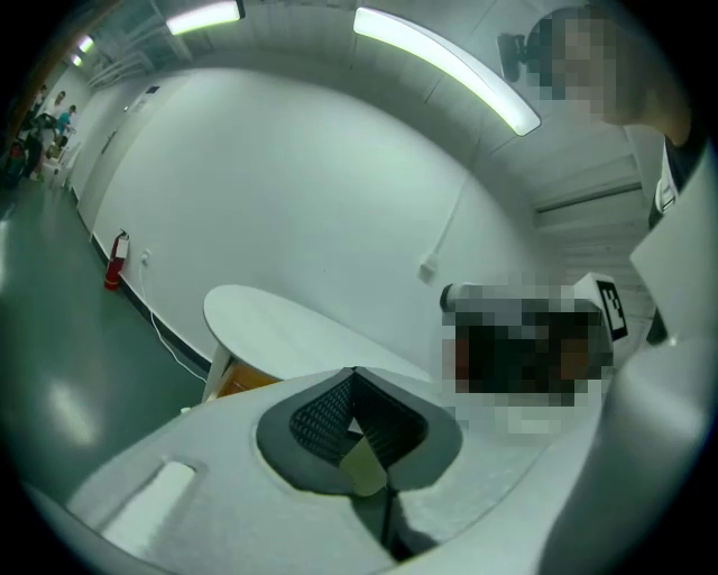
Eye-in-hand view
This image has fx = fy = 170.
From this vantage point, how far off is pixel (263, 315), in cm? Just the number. 57.6
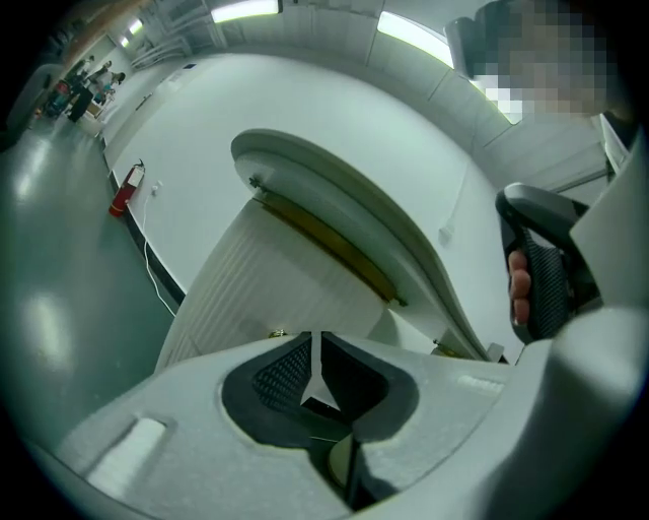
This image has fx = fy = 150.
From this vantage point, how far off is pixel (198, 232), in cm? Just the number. 77.1
